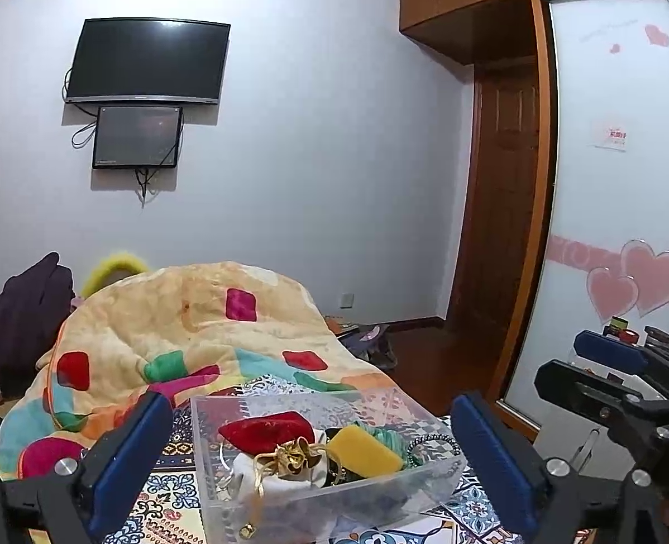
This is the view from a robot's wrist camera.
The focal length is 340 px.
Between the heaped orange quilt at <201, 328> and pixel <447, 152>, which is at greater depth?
pixel <447, 152>
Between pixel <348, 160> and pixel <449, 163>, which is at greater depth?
pixel <449, 163>
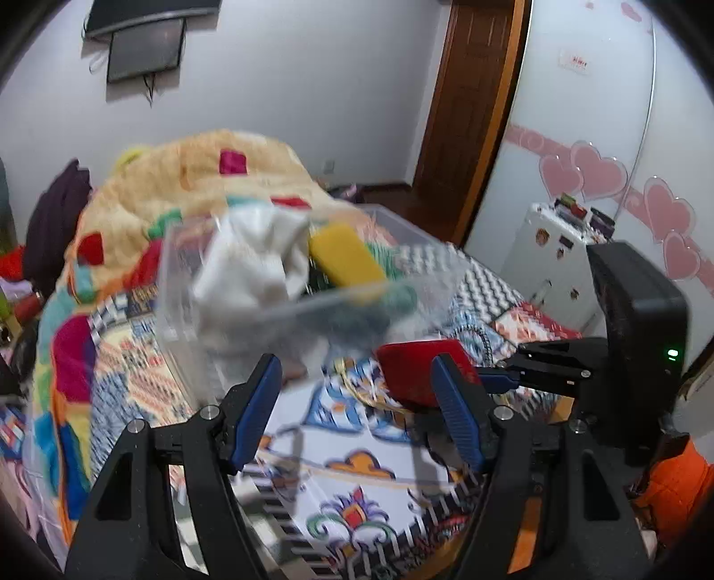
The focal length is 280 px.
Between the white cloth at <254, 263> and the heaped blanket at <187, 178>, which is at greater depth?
the heaped blanket
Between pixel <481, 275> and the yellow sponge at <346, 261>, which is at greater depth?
pixel <481, 275>
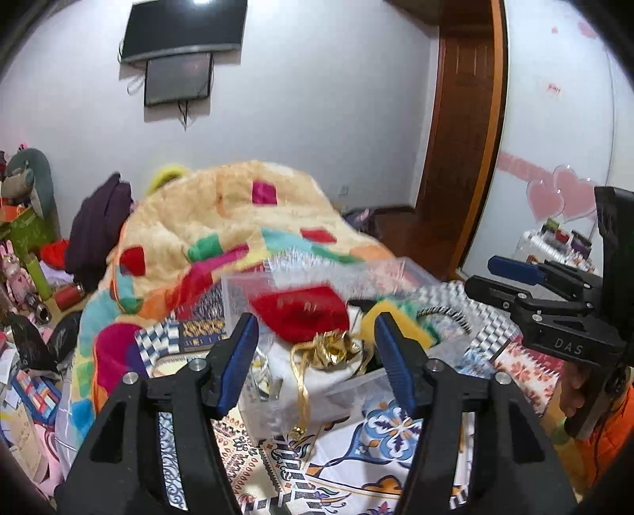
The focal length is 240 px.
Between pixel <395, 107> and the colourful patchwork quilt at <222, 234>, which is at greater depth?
pixel <395, 107>
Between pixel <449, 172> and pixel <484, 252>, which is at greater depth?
pixel <449, 172>
